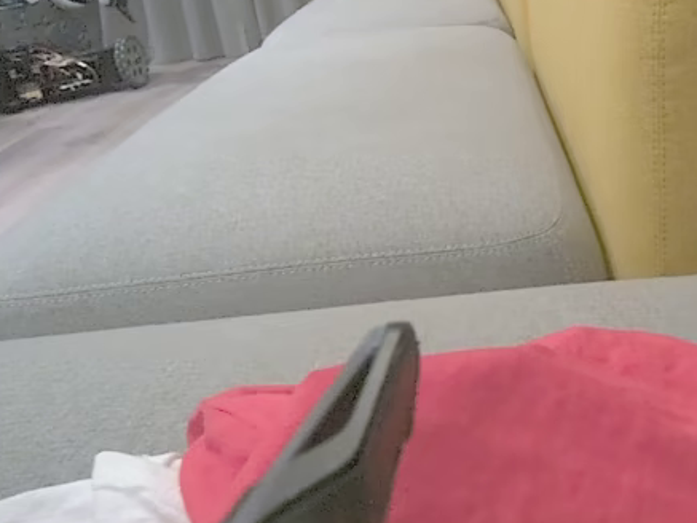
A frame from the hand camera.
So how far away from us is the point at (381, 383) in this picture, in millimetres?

I'd say 98 mm.

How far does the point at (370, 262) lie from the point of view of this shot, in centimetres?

That's 65.7 cm.

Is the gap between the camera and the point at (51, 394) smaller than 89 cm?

Yes

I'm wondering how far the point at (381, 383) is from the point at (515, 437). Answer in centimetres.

Estimated: 14.9 cm.

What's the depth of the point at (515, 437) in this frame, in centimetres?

Close to 23.4 cm.

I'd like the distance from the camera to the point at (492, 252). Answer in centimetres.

64.5 cm or so.

